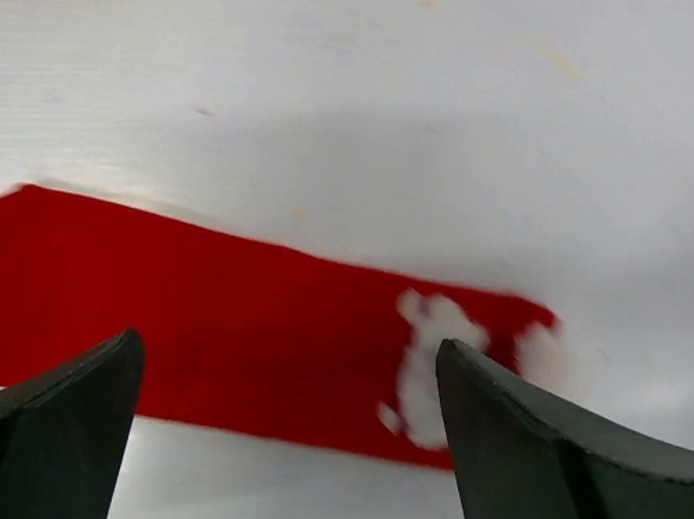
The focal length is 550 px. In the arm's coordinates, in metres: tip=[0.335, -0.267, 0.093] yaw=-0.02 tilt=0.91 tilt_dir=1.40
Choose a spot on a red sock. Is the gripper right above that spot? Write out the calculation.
Red sock: pixel (277, 342)
Going straight down, the gripper lands at: (260, 329)
Offset right in the image ~ 0.007 m
Offset up in the image ~ -0.005 m
Image right, in the arm's axes = (cos(yaw), sin(yaw)) = (cos(-0.02), sin(-0.02)) = (1.000, -0.020)
Image up, in the arm's axes = (-sin(yaw), cos(yaw)) = (0.020, 1.000)
Move = offset right * image right + offset up * image up = 0.007 * (1.000, -0.020) + (-0.005) * (0.020, 1.000) = (0.007, -0.005) m
Target = tip + move = (0.335, -0.267) + (0.007, -0.005) = (0.342, -0.272) m
Length of the move = sqrt(0.007**2 + (-0.005)**2) = 0.009 m
Lined up (within 0.02 m)? 0.009 < 0.02, so yes
